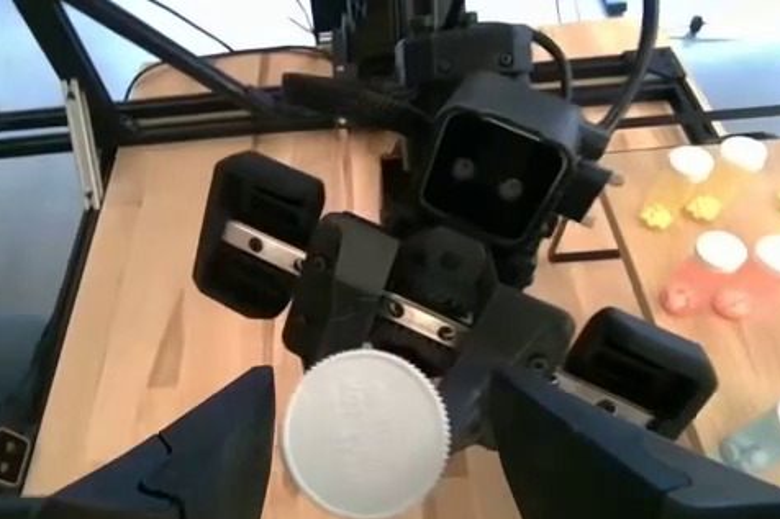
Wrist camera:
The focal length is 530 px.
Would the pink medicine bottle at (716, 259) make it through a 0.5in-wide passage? Nope.
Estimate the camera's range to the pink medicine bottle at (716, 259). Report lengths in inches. 12.1in.
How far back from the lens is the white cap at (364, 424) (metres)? 0.093m.
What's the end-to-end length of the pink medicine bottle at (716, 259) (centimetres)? 6.3cm.
